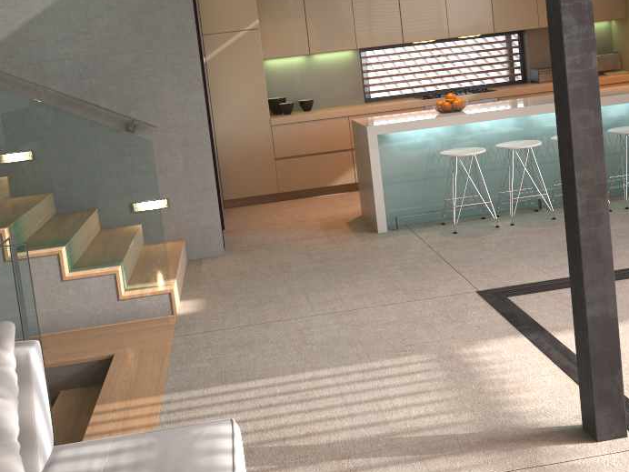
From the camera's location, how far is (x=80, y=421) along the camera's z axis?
4.27 metres

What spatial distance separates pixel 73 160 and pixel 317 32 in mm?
4205

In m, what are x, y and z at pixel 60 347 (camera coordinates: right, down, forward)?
(-1.50, 0.65, 4.89)

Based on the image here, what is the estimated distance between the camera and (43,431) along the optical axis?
2616 mm

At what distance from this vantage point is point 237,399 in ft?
12.7

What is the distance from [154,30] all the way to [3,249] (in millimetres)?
3585

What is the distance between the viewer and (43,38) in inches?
241

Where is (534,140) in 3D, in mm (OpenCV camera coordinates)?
(1821, -788, 6606)

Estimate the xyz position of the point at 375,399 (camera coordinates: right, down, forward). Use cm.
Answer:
(27, 72, 370)

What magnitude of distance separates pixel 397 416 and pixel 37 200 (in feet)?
9.11

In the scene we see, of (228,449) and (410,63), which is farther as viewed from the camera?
(410,63)

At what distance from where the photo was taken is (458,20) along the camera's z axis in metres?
8.69

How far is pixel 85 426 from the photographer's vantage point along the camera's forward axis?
4.20 meters

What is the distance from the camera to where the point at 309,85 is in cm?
905

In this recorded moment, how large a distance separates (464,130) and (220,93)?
111 inches

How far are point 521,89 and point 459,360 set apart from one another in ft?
17.8

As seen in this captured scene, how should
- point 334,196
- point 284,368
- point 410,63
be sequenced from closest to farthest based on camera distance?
1. point 284,368
2. point 334,196
3. point 410,63

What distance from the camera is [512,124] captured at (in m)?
6.85

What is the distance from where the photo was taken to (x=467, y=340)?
4.24m

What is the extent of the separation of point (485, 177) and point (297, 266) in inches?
77.4

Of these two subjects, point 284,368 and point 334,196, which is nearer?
point 284,368

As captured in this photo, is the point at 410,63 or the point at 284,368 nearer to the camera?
the point at 284,368

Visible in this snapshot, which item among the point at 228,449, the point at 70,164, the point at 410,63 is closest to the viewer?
the point at 228,449
